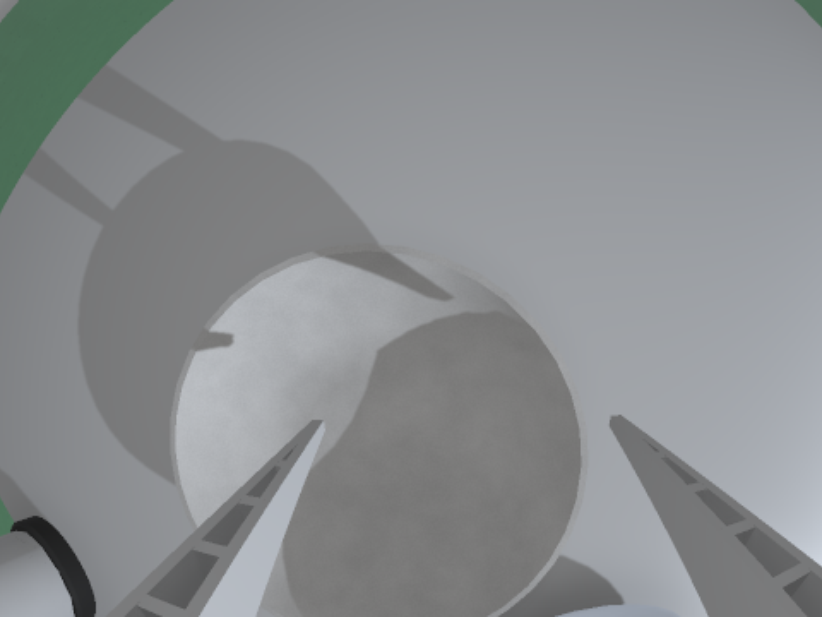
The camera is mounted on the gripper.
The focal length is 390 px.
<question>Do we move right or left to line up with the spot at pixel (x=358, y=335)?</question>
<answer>In the photo, the spot at pixel (x=358, y=335) is found to the left of the gripper.</answer>
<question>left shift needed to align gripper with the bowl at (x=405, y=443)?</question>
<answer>Yes</answer>
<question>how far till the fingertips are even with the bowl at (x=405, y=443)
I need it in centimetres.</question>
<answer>The approach-axis offset between the TCP and the bowl at (x=405, y=443) is 3.3 cm.</answer>
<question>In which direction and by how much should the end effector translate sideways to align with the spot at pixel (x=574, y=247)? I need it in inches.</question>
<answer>To be in line with the spot at pixel (x=574, y=247), the fingertips should slide 2.2 in to the right.</answer>
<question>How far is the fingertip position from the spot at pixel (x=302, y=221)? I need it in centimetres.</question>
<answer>Measured at the fingertips, my distance to the spot at pixel (x=302, y=221) is 12.7 cm.</answer>
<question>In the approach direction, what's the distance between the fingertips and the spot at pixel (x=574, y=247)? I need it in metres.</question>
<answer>Only counting the approach direction, the spot at pixel (x=574, y=247) is forward of the fingertip plane by 0.076 m.</answer>
